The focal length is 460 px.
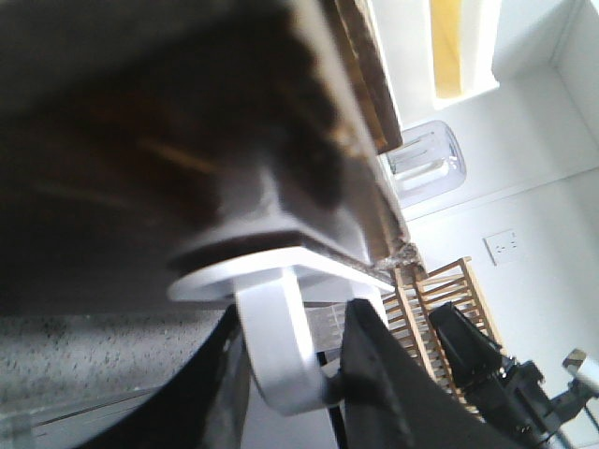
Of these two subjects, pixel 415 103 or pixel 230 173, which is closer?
pixel 230 173

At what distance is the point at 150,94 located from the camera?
50mm

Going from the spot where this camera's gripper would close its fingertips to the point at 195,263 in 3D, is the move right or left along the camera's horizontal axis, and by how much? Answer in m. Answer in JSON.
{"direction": "left", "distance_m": 0.022}

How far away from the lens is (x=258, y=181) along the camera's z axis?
0.239 feet

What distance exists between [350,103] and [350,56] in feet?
0.044

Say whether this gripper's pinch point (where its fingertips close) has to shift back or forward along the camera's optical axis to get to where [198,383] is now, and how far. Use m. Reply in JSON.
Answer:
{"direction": "back", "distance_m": 0.040}

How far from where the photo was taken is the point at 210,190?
0.236 feet

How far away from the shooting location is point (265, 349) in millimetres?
94

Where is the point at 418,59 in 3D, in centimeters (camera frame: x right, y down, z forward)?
(6.9, -8.5, 26.8)

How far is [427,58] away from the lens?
27.2cm

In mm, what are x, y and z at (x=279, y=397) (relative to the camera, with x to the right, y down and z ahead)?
(-4, 38, 93)

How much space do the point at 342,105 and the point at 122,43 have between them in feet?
0.092

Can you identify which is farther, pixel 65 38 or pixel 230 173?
pixel 230 173

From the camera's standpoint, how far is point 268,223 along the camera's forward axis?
3.47 inches

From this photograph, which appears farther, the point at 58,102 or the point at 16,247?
the point at 16,247

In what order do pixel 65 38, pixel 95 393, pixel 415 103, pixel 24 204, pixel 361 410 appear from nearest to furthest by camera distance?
pixel 65 38, pixel 24 204, pixel 361 410, pixel 95 393, pixel 415 103

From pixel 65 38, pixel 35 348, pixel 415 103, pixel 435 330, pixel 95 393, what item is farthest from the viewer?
pixel 435 330

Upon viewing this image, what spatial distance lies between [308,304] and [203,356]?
0.075 meters

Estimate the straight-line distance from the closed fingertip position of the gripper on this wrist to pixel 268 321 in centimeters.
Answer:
2.3

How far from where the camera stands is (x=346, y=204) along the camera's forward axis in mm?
92

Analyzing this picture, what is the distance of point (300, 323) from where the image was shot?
9.7cm

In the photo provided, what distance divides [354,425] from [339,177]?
0.185 ft

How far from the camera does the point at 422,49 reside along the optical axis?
0.853 feet

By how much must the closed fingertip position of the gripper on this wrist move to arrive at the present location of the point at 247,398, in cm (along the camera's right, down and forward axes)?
(-1.1, 0.8, -1.6)

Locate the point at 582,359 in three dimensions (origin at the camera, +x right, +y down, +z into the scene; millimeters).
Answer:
(251, 137, 414)

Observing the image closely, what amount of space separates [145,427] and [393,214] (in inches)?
2.79

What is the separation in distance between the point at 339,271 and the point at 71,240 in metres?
0.064
